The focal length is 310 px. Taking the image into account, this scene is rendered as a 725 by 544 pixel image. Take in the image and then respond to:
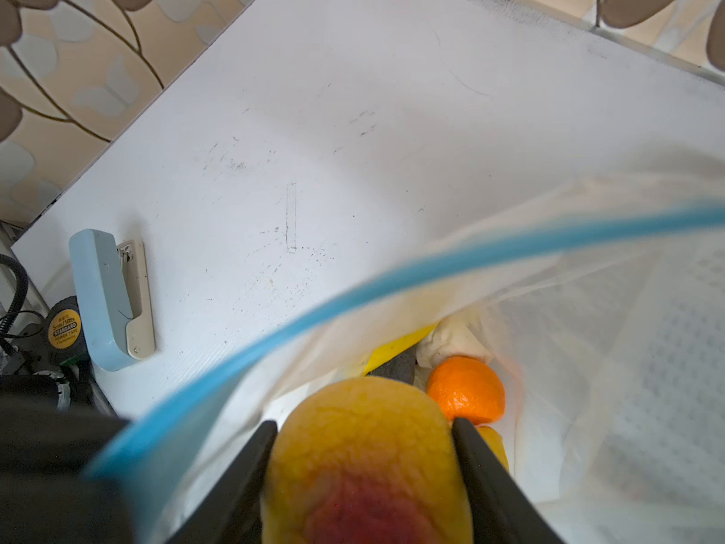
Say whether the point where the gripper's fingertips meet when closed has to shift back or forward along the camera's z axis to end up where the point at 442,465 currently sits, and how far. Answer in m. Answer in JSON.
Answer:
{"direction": "back", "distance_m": 0.019}

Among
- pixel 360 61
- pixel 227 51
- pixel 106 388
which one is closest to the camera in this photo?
pixel 106 388

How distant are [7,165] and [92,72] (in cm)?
17.6

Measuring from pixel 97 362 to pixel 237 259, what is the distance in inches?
6.74

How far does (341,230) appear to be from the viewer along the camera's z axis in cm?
36.5

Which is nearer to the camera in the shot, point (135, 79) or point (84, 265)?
point (84, 265)

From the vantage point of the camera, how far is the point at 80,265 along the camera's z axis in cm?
33.8

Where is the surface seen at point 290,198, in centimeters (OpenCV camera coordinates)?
(-9.2, -8.9, 38.8)

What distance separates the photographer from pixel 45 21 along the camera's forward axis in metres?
0.39

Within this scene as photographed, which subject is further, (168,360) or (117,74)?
(117,74)

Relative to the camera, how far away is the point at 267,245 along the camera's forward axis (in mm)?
376

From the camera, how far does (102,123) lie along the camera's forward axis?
0.50m

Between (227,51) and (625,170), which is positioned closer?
(625,170)

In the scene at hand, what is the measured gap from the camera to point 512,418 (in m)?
0.29

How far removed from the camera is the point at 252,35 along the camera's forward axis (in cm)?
47.9

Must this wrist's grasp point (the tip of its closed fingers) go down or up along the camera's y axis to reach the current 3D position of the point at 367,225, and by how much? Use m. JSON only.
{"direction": "up", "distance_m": 0.100}

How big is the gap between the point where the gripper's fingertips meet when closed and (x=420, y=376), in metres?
0.20

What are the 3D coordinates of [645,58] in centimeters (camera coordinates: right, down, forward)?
(34.5, -24.4, 36.1)

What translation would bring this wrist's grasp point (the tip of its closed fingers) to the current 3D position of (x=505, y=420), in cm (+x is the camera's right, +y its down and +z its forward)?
(13.5, 8.2, 19.1)

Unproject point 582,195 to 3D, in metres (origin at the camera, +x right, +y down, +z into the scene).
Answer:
(0.241, -0.079, 0.330)

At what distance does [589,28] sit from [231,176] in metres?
0.52

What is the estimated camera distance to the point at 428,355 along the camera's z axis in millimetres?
280

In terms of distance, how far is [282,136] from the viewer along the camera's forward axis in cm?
41.6

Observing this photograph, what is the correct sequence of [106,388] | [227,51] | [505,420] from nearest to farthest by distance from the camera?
1. [505,420]
2. [106,388]
3. [227,51]

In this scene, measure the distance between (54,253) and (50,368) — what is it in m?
0.17

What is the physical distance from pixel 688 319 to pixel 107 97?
0.80 metres

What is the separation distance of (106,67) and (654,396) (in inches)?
31.11
